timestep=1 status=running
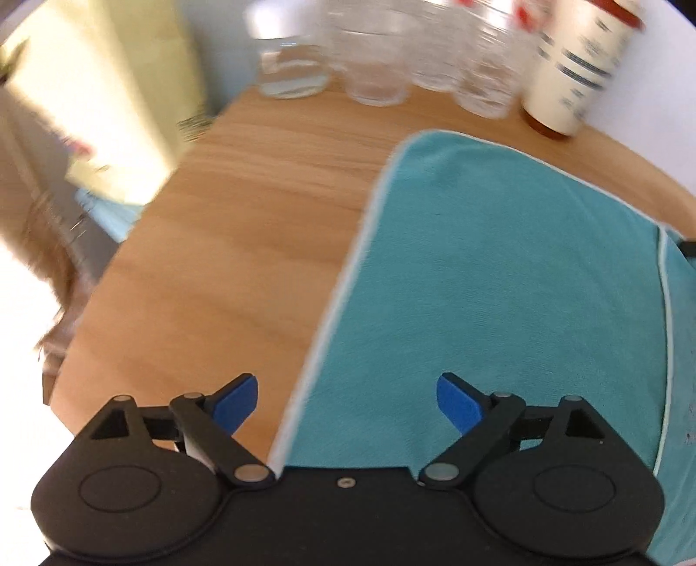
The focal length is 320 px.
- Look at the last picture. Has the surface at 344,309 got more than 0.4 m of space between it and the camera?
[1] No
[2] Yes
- 1
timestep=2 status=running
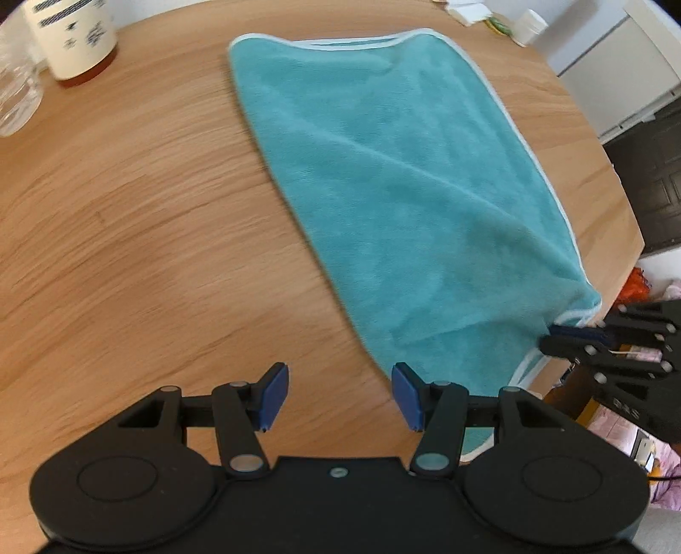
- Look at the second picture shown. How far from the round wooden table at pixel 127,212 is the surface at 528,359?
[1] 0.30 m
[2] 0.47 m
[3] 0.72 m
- 1
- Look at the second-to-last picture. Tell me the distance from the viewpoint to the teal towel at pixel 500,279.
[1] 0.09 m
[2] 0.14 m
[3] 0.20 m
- 3
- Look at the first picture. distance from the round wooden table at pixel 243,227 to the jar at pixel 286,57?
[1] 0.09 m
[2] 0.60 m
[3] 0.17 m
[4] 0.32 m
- 3
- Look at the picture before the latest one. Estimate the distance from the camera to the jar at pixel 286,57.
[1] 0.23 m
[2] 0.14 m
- 1
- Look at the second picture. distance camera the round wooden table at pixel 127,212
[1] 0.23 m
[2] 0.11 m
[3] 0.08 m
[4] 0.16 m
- 4
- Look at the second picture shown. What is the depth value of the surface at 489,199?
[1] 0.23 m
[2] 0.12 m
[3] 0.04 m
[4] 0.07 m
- 1
